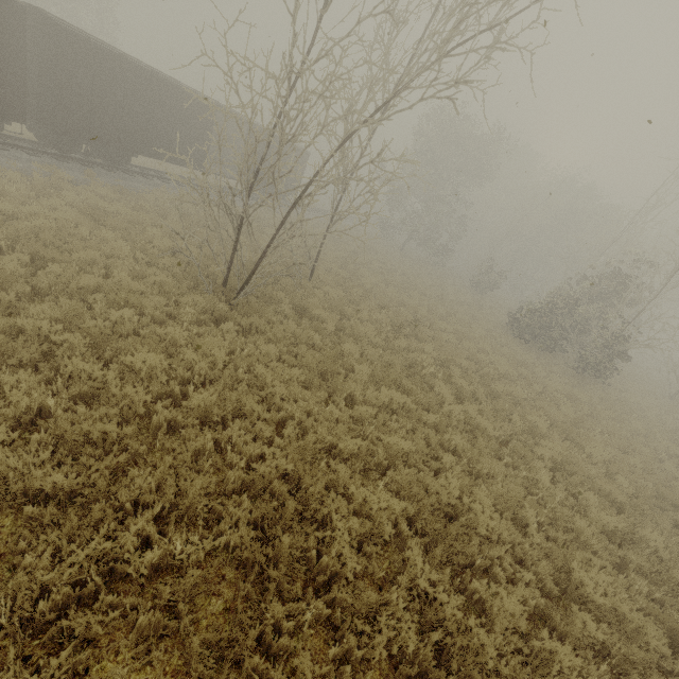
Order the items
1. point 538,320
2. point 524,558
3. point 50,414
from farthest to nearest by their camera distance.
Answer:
point 538,320
point 524,558
point 50,414

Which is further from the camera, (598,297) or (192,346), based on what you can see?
(598,297)

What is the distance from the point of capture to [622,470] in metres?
10.0

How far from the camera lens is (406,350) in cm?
1185

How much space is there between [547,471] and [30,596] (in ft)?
31.9

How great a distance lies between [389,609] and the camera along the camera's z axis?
13.7 feet

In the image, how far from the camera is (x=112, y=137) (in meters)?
15.6

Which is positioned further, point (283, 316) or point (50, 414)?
point (283, 316)

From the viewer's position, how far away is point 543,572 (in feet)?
18.4

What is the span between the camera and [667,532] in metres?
7.75

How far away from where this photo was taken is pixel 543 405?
12188 mm

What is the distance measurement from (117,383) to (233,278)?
6.72 metres

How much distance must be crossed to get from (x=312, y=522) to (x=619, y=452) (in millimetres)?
11853

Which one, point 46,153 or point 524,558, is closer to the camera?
point 524,558

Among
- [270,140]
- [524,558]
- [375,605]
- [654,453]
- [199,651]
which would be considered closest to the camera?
[199,651]

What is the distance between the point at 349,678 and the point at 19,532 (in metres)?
3.82

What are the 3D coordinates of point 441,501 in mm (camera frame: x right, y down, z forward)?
(1819, 2874, 6031)

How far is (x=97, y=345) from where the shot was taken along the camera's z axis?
6125mm

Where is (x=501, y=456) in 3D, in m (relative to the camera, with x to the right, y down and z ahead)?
(4.18, 3.03, 8.77)

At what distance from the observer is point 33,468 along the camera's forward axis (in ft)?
12.3

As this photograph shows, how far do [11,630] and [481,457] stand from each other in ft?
24.5
